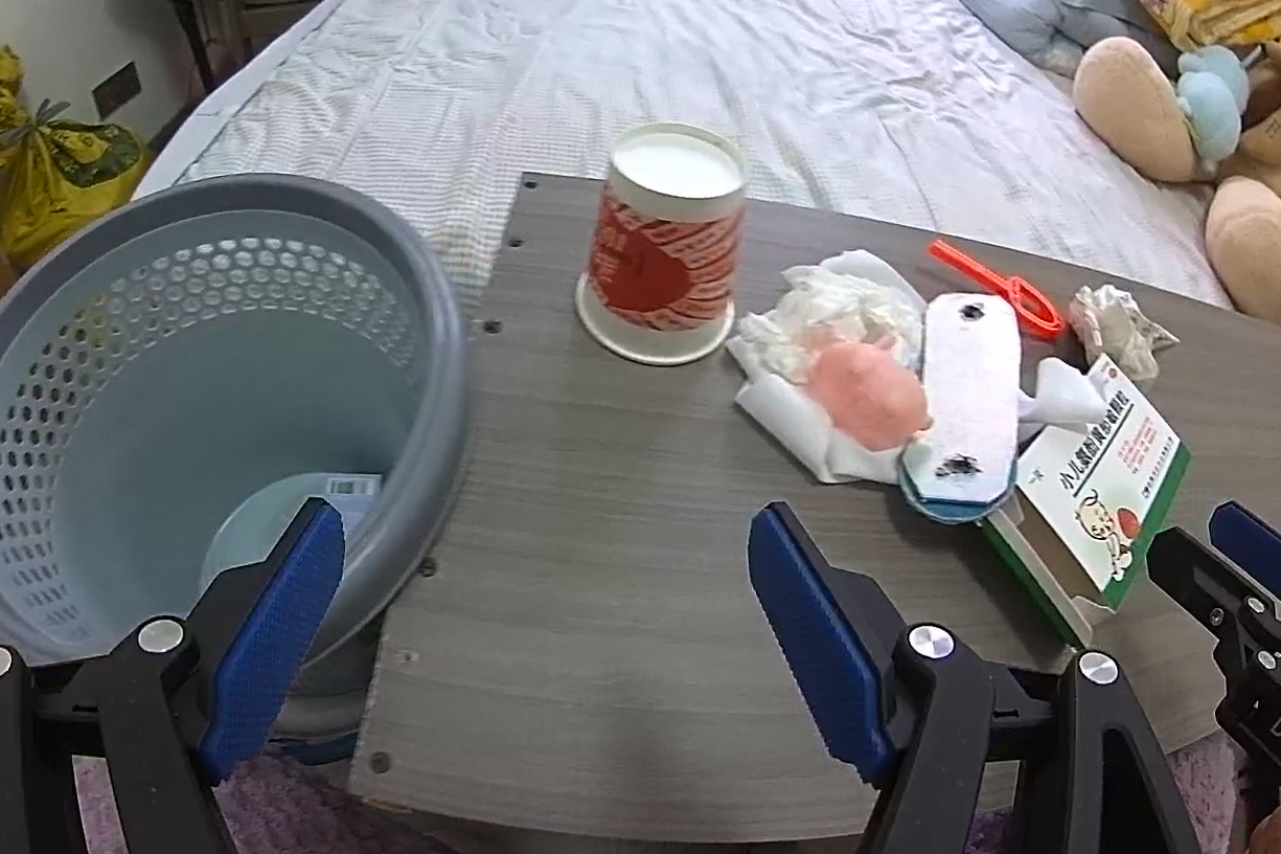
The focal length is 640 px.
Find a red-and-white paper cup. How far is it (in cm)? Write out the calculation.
Location: (654, 294)
Endpoints: (640, 361), (700, 128)
Span in pixels = sqrt((700 - 640)^2 + (361 - 128)^2) = 241 px
Real span ≈ 10.1 cm
Distance from the camera = focal length * real span / span in pixels = 640 * 10.1 / 241 = 26.8 cm
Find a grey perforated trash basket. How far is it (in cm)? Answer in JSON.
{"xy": [230, 336], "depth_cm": 37.1}
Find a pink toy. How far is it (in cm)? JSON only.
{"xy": [858, 383], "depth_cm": 22.6}
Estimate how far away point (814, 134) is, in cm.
58.3
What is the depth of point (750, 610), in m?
0.20
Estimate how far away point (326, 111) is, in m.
0.58
